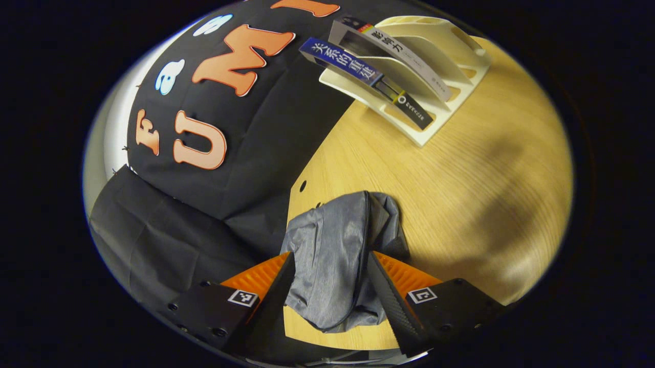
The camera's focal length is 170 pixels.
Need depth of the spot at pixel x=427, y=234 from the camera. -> ~19.1 cm
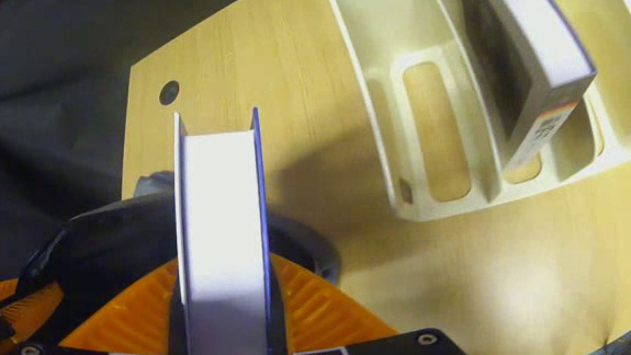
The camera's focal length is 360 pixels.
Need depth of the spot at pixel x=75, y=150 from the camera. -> ~90.0 cm
